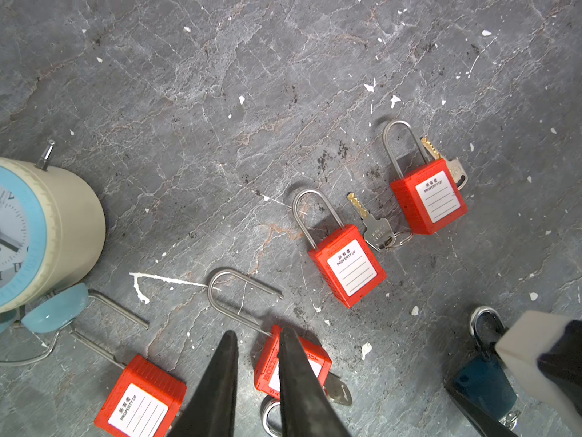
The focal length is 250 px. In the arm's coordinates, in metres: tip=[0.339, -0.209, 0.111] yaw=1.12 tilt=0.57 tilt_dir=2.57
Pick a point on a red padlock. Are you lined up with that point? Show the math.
Red padlock: pixel (318, 358)
Where the gripper would land: (247, 289)
Offset right in the picture ≈ 0.050 m
Offset up in the picture ≈ -0.042 m
Picture right, in the arm's axes = (cos(yaw), sin(yaw)) = (cos(1.12), sin(1.12)) = (0.436, 0.900)
Picture up, in the arm's axes = (-sin(yaw), cos(yaw)) = (-0.900, 0.436)
Move = offset right × picture right + offset up × picture up = 0.050 × (0.436, 0.900) + (-0.042) × (-0.900, 0.436) = (0.060, 0.027) m
Goal = tip + move = (0.339, -0.209) + (0.060, 0.027) = (0.399, -0.182) m
Distance to move = √(0.060² + 0.027²) = 0.066 m
Lined up (within 0.02 m)? 0.066 ≥ 0.02, so no
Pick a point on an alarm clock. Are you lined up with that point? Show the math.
Alarm clock: pixel (8, 228)
Where the gripper would land: (247, 289)
Offset right in the picture ≈ -0.134 m
Offset up in the picture ≈ 0.045 m
Picture right, in the arm's axes = (cos(yaw), sin(yaw)) = (cos(1.12), sin(1.12)) = (0.436, 0.900)
Picture up, in the arm's axes = (-sin(yaw), cos(yaw)) = (-0.900, 0.436)
Move = offset right × picture right + offset up × picture up = -0.134 × (0.436, 0.900) + 0.045 × (-0.900, 0.436) = (-0.099, -0.101) m
Goal = tip + move = (0.339, -0.209) + (-0.099, -0.101) = (0.240, -0.310) m
Distance to move = √((-0.099)² + (-0.101)²) = 0.141 m
Lined up (within 0.02 m)? 0.141 ≥ 0.02, so no
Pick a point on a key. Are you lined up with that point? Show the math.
Key: pixel (379, 235)
Where the gripper would land: (247, 289)
Offset right in the picture ≈ 0.110 m
Offset up in the picture ≈ 0.039 m
Picture right, in the arm's axes = (cos(yaw), sin(yaw)) = (cos(1.12), sin(1.12)) = (0.436, 0.900)
Picture up, in the arm's axes = (-sin(yaw), cos(yaw)) = (-0.900, 0.436)
Move = offset right × picture right + offset up × picture up = 0.110 × (0.436, 0.900) + 0.039 × (-0.900, 0.436) = (0.013, 0.116) m
Goal = tip + move = (0.339, -0.209) + (0.013, 0.116) = (0.352, -0.093) m
Distance to move = √(0.013² + 0.116²) = 0.117 m
Lined up (within 0.02 m)? 0.117 ≥ 0.02, so no
